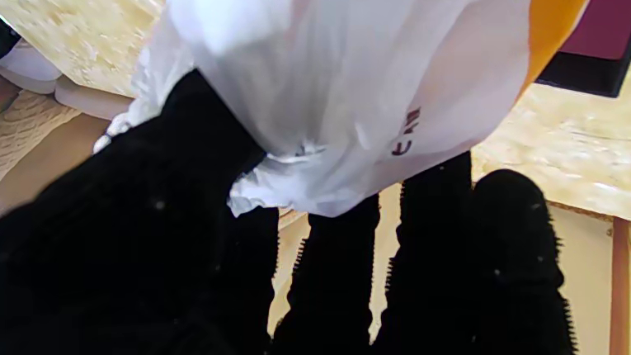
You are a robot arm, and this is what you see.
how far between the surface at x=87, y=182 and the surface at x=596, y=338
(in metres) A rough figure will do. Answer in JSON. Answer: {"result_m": 0.38}
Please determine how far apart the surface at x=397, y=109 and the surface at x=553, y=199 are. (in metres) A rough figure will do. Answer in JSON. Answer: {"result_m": 0.32}
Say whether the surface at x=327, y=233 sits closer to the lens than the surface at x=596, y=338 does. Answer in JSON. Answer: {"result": true}
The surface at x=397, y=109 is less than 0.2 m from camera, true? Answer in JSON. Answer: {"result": true}
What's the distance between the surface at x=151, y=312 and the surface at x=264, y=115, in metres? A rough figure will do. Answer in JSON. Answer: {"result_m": 0.04}
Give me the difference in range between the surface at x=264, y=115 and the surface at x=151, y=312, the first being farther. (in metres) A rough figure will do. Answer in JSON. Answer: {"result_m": 0.03}
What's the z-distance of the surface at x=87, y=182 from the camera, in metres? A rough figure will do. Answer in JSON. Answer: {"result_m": 0.06}
